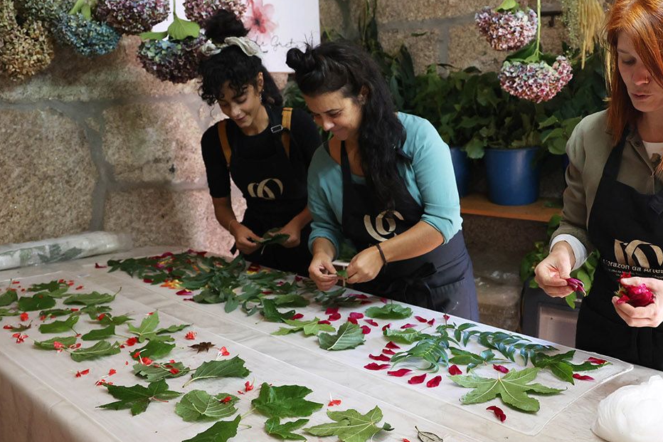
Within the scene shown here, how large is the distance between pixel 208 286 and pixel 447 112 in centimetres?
150

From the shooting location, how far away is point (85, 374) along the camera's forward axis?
145 centimetres

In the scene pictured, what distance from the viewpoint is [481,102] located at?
2.94 m

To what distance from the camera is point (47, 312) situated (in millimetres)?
1914

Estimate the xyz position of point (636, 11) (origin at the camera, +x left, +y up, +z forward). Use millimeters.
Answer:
(-611, 421, 1328)

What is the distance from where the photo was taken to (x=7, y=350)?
5.30ft

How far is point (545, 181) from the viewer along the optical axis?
9.84 ft

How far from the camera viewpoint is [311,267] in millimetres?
1928

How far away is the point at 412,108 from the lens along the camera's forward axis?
3.24 meters

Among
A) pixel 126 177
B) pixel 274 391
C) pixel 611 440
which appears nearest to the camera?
pixel 611 440

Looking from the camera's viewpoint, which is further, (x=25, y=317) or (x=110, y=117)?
(x=110, y=117)

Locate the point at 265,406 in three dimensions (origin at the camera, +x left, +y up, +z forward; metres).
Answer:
(0.12, -0.33, 1.22)

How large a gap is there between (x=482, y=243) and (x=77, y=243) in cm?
184

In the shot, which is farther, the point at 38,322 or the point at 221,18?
the point at 221,18

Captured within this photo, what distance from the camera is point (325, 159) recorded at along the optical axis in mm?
2126

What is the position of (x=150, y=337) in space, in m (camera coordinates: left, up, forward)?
(0.44, -0.28, 1.66)

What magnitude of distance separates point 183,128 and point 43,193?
650mm

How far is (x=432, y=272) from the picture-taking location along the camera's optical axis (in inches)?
83.1

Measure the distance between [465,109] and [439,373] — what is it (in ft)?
6.22

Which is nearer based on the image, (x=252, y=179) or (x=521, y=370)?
(x=521, y=370)

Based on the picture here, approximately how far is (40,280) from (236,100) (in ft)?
2.90

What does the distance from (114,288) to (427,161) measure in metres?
1.06

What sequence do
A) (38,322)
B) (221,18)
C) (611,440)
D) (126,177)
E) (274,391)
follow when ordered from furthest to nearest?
(126,177) → (221,18) → (38,322) → (274,391) → (611,440)
